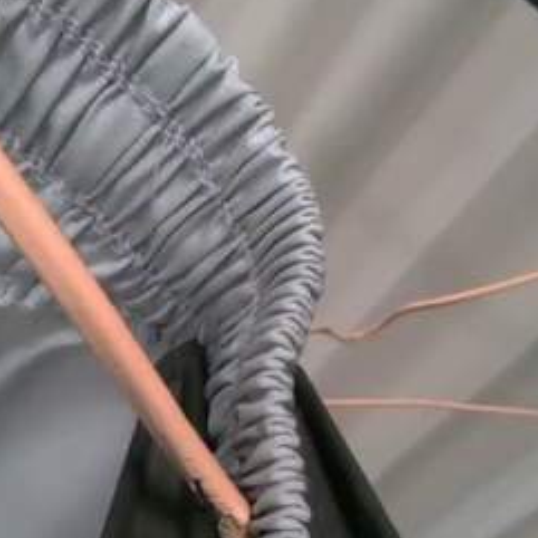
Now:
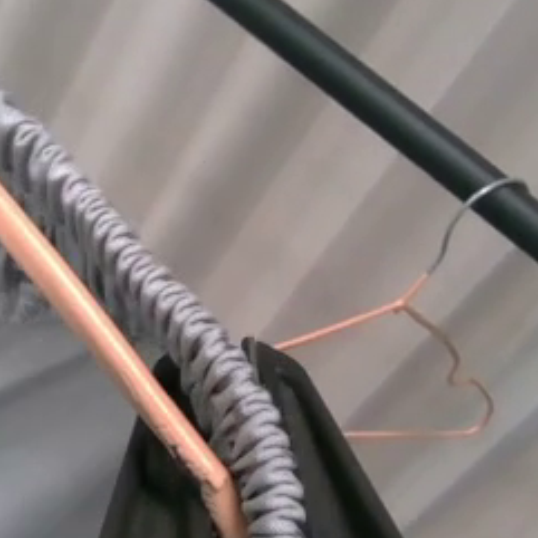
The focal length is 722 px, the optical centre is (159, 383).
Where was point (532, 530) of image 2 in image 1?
out of view
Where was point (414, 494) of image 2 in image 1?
[533, 486]
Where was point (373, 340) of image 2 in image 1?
[499, 320]
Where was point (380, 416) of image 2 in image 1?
[499, 403]
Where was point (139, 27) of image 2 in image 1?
out of view
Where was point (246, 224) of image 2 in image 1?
[365, 189]
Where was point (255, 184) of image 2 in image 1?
[379, 145]
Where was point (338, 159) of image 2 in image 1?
[474, 120]
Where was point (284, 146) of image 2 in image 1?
[414, 104]
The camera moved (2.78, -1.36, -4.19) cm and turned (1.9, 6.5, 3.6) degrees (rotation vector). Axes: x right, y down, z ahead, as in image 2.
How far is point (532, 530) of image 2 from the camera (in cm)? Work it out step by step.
Same point in image 1: out of view, so can't triangulate
Depth: about 107.3 cm
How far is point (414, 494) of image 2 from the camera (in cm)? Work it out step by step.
Same point in image 1: (533, 486)
Lens distortion: too large to triangulate
Depth: about 112.3 cm
